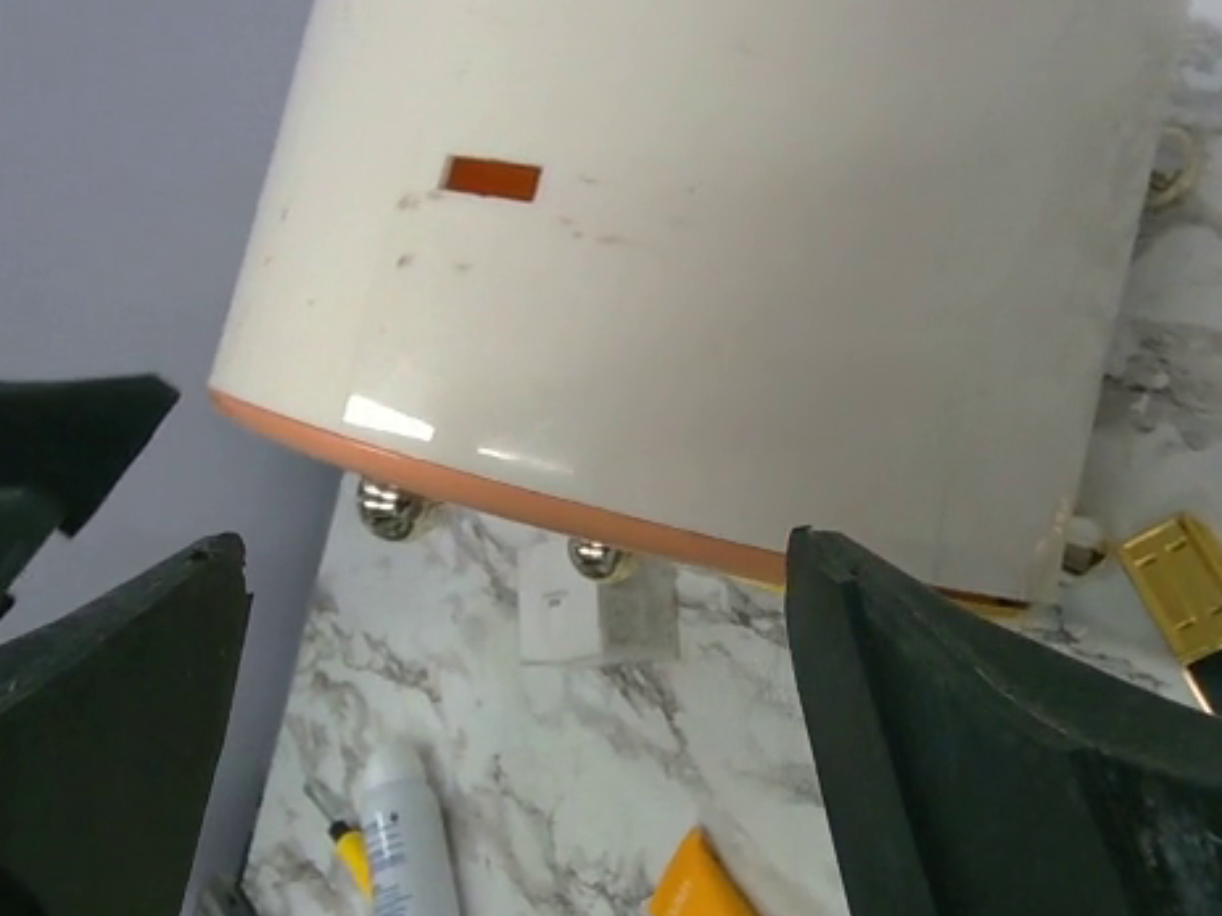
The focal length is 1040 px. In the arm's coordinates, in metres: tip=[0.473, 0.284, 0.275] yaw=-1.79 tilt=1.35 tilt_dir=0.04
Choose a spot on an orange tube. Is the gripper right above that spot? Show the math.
Orange tube: at (700, 912)
Going straight down, the gripper lands at: (1200, 678)
Offset right in the image ~ -0.198 m
Offset up in the image ~ -0.072 m
Image right, in the arm's axes = (cos(yaw), sin(yaw)) = (cos(-1.79), sin(-1.79)) = (-0.217, -0.976)
Image up, in the arm's axes = (-sin(yaw), cos(yaw)) = (0.976, -0.217)
Move = offset right * image right + offset up * image up = -0.198 * (-0.217, -0.976) + (-0.072) * (0.976, -0.217) = (-0.027, 0.209) m
New position = tip + move = (0.473, 0.284) + (-0.027, 0.209) = (0.446, 0.493) m
Distance to move = sqrt((-0.027)**2 + 0.209**2) = 0.211 m
Lined up (within 0.02 m)? 0.211 >= 0.02, so no
